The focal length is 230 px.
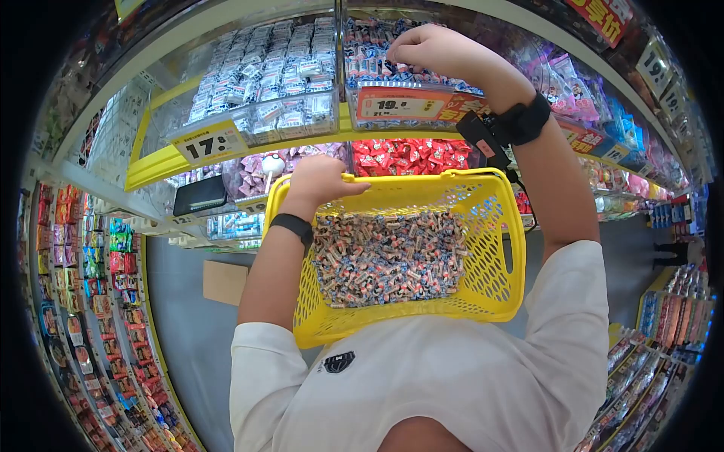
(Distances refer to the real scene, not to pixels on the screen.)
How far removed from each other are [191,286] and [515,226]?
1.678 metres

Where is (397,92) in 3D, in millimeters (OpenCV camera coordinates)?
(27, -143, 201)

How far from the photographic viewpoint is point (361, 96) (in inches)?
7.99

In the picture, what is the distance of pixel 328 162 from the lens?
1.198ft

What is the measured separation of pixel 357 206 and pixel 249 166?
252 millimetres

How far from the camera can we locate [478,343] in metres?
0.214

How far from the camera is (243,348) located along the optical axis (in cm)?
22.3

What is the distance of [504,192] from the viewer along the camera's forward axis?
41.4 cm

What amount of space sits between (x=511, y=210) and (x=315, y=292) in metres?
0.489

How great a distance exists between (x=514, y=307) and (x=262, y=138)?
0.529 m

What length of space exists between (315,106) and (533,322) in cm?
35.8

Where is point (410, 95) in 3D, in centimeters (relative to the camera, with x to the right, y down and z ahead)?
(4.0, -14.4, 20.5)

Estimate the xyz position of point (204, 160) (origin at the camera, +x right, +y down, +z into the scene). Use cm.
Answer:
(-22.6, -10.1, 24.2)

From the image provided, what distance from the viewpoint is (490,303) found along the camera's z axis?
460mm

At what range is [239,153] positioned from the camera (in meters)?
0.252

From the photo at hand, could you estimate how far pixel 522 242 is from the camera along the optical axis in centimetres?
39.6

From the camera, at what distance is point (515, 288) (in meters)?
0.400
